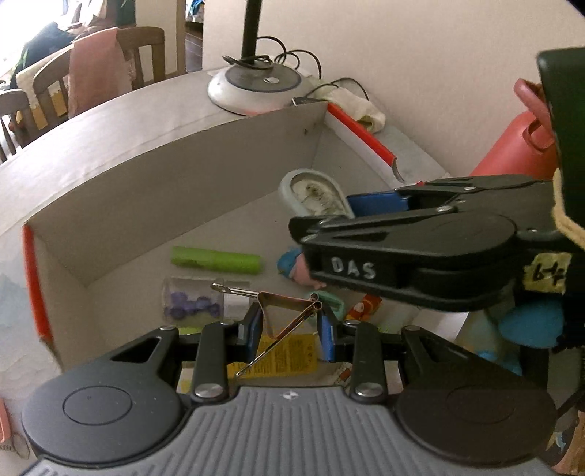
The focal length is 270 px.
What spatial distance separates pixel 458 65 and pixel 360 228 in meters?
0.431

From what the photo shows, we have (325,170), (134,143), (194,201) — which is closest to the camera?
(194,201)

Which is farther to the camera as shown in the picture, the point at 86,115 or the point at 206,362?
the point at 86,115

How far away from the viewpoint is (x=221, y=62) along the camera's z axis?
2.517ft

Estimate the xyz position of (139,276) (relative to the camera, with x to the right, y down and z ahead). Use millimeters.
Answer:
(-137, 30, 222)

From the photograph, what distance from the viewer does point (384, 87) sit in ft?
1.479

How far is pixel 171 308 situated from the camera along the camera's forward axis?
0.202m

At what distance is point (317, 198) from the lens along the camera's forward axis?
19.6cm

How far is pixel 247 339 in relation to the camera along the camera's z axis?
10.3cm

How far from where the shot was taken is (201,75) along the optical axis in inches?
16.71

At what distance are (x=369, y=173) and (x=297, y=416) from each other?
0.216m

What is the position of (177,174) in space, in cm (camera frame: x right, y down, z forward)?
(-8.6, -5.4, 19.4)

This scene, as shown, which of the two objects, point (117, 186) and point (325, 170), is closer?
point (117, 186)

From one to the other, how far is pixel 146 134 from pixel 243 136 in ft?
0.682

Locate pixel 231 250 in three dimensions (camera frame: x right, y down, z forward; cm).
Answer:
(-5.5, 0.6, 25.3)

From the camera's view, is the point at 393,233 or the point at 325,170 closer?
the point at 393,233

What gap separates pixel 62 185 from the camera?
0.257 meters

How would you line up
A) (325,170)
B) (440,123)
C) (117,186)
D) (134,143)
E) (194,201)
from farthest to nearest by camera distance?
(440,123) → (134,143) → (325,170) → (194,201) → (117,186)

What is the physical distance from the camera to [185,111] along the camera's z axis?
1.176 feet

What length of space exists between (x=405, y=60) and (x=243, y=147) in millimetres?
390

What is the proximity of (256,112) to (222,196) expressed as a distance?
0.184 metres

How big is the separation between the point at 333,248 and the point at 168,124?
13.76 inches

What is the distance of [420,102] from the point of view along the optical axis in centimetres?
41.3
